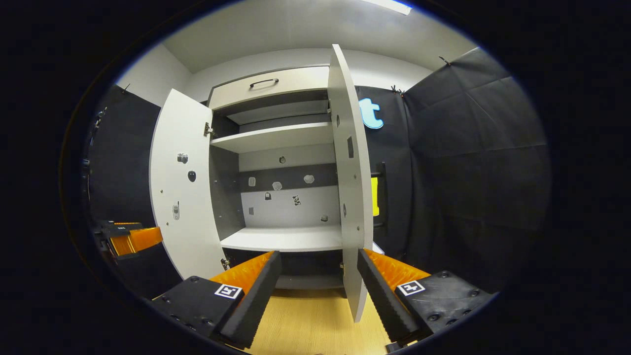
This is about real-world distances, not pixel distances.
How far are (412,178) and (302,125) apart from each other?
2.637 feet

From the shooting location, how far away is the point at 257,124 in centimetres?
75.6

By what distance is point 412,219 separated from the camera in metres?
0.885

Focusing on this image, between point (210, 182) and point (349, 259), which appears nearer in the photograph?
point (349, 259)

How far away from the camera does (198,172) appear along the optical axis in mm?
430

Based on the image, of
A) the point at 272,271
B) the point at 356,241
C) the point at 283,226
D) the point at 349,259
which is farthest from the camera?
the point at 283,226

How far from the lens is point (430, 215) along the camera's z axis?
781 millimetres

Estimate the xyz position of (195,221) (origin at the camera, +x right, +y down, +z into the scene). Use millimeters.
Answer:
(-388, 147, 382)

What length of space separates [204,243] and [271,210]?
39.0 centimetres

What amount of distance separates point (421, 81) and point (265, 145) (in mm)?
1147

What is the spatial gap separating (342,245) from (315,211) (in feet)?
0.984

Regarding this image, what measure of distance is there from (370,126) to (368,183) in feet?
2.718

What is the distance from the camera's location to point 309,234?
1.967 ft

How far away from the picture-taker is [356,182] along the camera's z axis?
0.239 meters

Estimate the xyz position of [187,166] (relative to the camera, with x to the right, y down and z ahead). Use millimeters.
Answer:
(-411, -54, 373)

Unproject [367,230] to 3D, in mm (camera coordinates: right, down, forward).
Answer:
(72, 79, 204)

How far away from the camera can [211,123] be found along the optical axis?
1.616 ft

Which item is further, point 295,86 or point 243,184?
point 243,184

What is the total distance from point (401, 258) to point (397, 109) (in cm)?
120.4

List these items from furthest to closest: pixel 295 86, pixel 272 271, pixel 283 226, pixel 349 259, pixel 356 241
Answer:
pixel 283 226
pixel 295 86
pixel 349 259
pixel 356 241
pixel 272 271

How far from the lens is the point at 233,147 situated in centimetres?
62.8

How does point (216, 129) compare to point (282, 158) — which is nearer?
point (216, 129)

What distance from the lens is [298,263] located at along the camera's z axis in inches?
25.08
